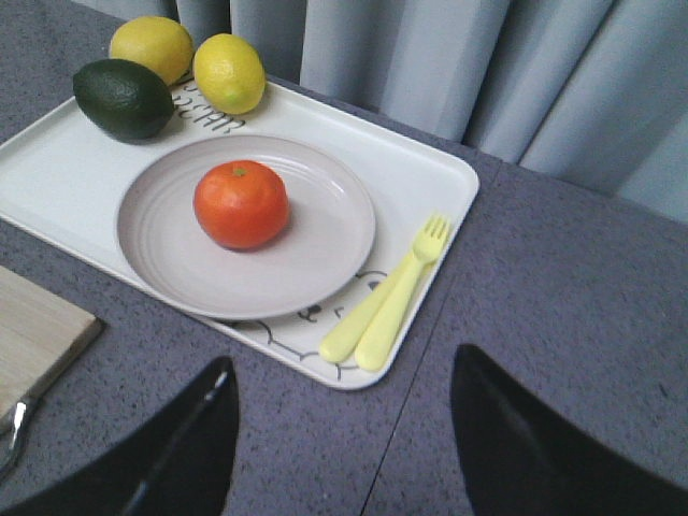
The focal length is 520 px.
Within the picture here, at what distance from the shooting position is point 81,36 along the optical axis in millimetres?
597

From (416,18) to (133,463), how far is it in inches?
17.42

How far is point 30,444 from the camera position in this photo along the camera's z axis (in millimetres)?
311

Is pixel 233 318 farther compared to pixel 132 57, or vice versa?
pixel 132 57

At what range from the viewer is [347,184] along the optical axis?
1.537ft

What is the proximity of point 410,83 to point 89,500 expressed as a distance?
47.2 centimetres

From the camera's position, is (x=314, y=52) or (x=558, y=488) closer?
(x=558, y=488)

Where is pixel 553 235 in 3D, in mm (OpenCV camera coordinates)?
(180, -9, 464)

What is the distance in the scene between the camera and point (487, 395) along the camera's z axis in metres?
0.09

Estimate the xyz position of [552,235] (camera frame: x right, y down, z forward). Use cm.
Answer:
(17.9, -0.9, 46.4)

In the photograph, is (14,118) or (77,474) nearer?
(77,474)

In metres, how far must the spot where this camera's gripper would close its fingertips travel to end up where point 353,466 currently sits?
0.23

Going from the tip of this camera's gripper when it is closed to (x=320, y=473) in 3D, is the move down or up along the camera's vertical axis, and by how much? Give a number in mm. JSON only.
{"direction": "down", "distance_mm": 104}

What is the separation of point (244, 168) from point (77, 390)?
0.609 ft

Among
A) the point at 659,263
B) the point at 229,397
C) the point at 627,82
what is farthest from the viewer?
the point at 659,263

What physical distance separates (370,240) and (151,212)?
0.18m

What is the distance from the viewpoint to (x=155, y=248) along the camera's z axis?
0.41 m

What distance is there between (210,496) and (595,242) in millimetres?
446

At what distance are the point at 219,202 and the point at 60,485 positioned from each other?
1.034 feet

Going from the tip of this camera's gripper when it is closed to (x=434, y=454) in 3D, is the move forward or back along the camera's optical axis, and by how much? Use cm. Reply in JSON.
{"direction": "forward", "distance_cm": 21.4}

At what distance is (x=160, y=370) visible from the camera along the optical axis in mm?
350

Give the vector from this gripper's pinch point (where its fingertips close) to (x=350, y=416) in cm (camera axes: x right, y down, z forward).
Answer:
(0.2, 7.8, 22.4)

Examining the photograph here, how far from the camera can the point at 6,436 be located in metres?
0.31

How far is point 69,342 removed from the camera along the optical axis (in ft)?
1.12

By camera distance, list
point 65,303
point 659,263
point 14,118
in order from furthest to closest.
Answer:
1. point 14,118
2. point 659,263
3. point 65,303

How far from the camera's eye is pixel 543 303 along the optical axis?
0.42 metres

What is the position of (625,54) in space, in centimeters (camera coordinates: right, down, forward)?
(20.3, -14.0, 38.8)
